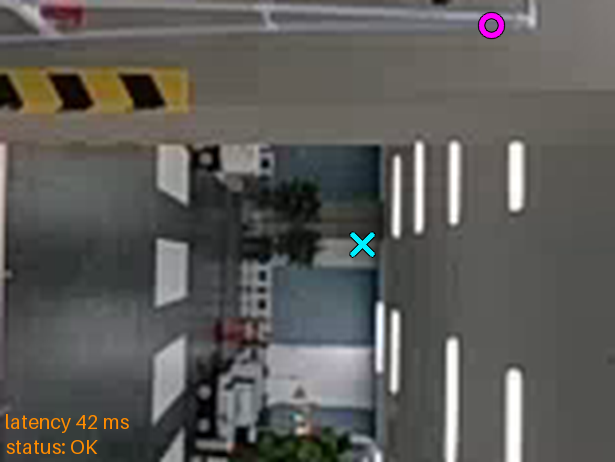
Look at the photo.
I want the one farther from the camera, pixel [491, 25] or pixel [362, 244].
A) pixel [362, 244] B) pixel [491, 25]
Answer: A)
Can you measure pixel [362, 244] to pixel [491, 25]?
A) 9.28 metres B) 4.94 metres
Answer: A)
